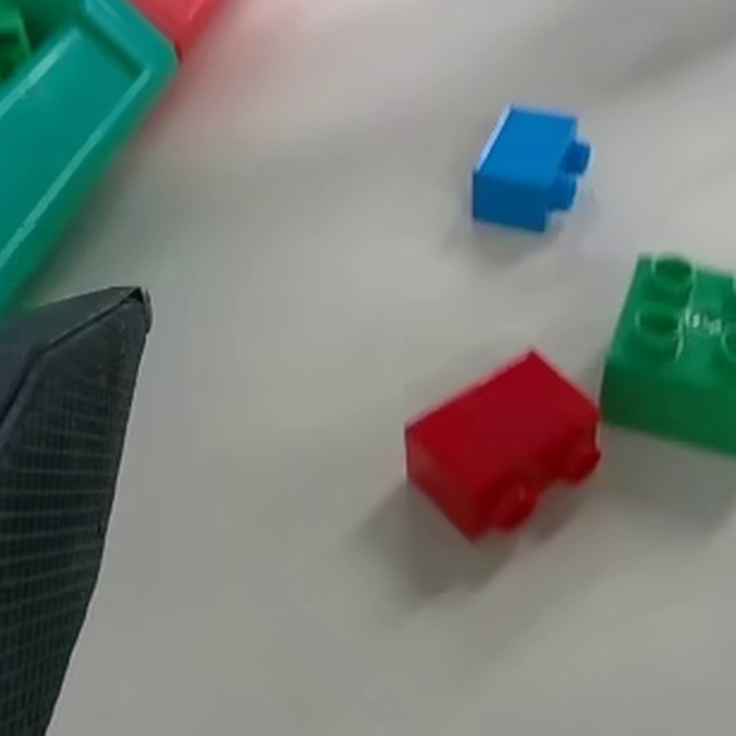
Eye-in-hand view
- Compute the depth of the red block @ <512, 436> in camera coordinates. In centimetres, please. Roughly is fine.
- 17 cm
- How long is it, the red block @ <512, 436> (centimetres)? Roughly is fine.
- 3 cm
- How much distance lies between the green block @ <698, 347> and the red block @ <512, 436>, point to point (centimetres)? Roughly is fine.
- 4 cm
